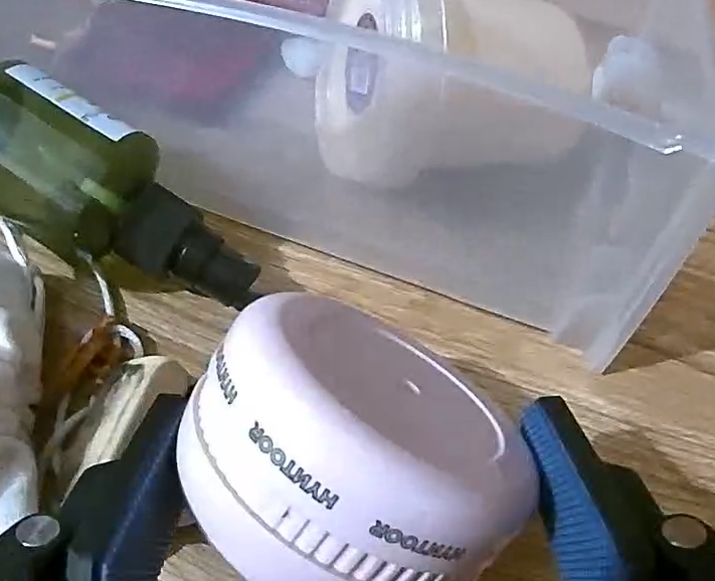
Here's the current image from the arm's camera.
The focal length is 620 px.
If I'm looking through this camera, how far away is the green bottle at (45, 160)? I need it in inches. No need to be exact.
approximately 5 inches
Give the depth of pixel (178, 575) relative to the camera. I need it in inches. No need to be exact.
approximately 5 inches
Calculate the distance from pixel (178, 575) to the green bottle at (45, 160). I need it in inches. No need to be exact.
approximately 4 inches
How far would I have to move to get from pixel (297, 30) to pixel (38, 165) in a straight line? I need it in inches. No need to be exact.
approximately 3 inches
